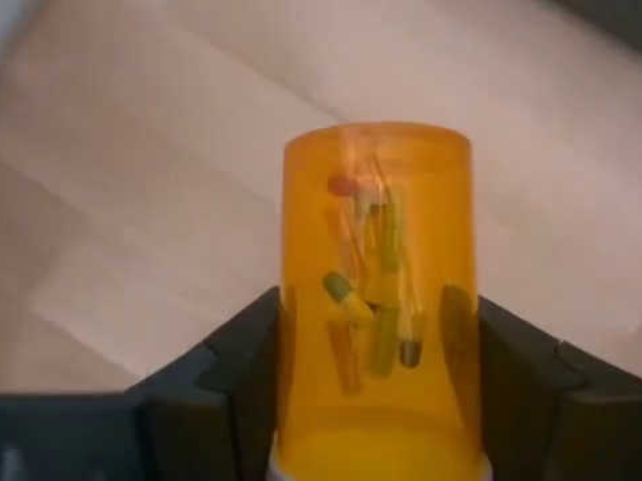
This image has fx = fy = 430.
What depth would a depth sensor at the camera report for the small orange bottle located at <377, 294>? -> 0.077 m.
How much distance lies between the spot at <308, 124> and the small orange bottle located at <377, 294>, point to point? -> 0.135 m.
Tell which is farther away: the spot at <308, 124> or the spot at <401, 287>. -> The spot at <308, 124>.
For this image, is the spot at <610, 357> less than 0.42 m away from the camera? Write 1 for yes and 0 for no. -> 1
